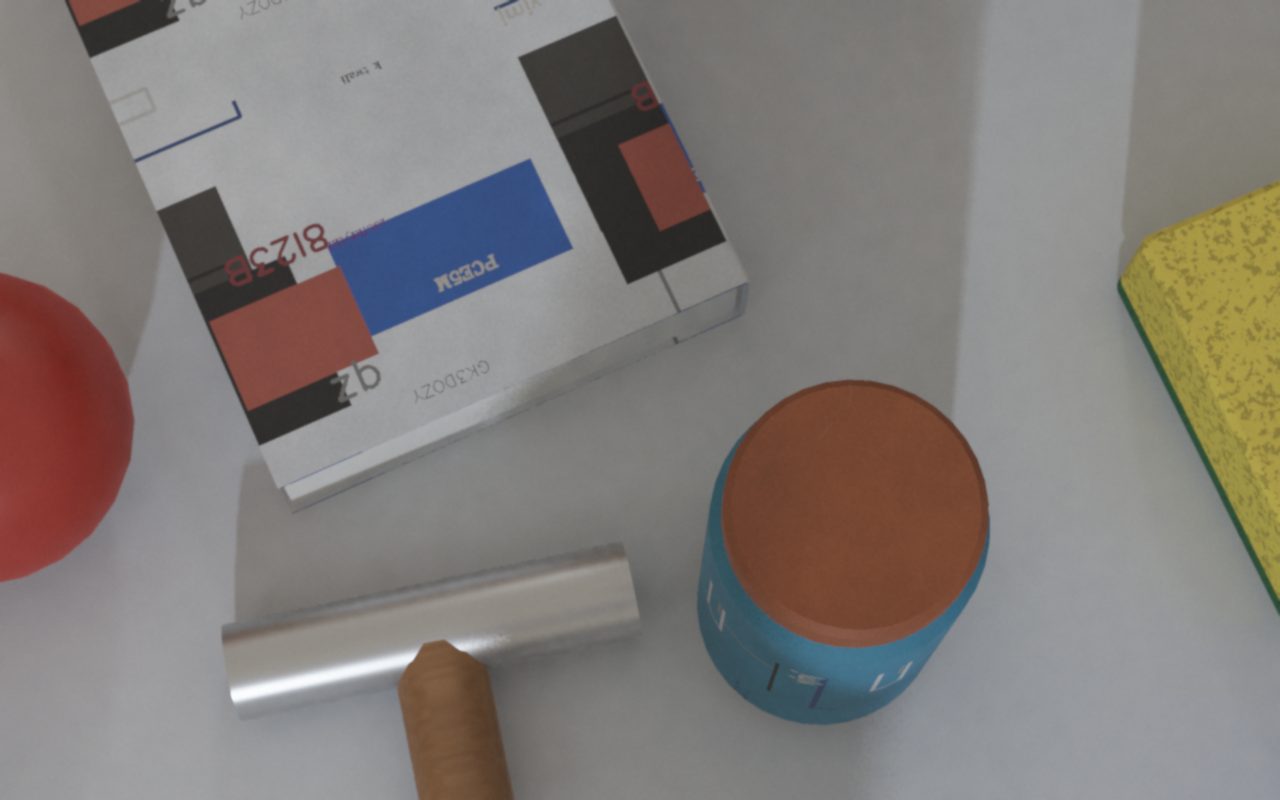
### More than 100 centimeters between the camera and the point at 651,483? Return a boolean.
false

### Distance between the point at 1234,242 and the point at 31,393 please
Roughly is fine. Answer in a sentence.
The estimated distance from the point at 31,393 to the point at 1234,242 is 32 centimeters.

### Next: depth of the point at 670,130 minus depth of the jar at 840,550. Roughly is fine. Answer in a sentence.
Compared with the jar at 840,550, the point at 670,130 is farther from the lens by 13 centimeters.

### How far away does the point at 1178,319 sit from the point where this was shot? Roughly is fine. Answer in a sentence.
The photo places the point at 1178,319 at a depth of 72 centimeters.

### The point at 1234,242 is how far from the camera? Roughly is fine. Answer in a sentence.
Seen from the camera, the point at 1234,242 lies at a depth of 73 centimeters.

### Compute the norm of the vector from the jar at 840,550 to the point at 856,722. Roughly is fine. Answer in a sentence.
The point at 856,722 lies at a distance from the jar at 840,550 of about 13 centimeters.

